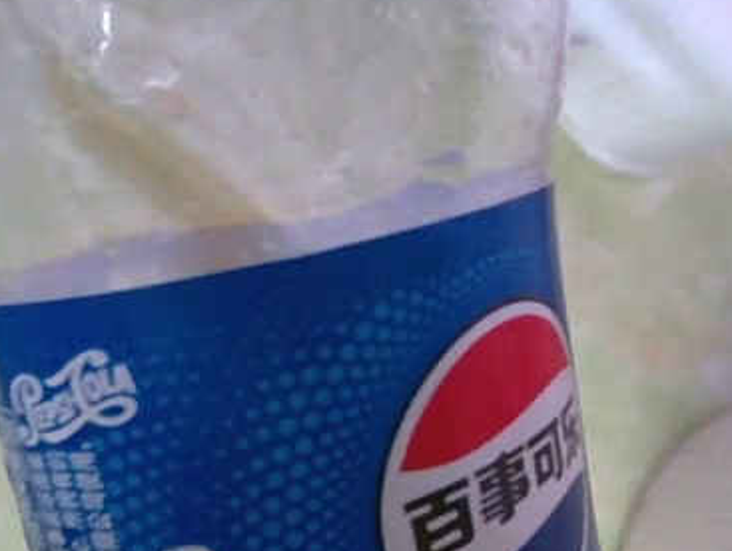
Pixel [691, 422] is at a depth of 385 millimeters.
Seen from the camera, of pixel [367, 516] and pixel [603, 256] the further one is pixel [603, 256].
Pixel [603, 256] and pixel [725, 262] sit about 82 millimeters from each other.
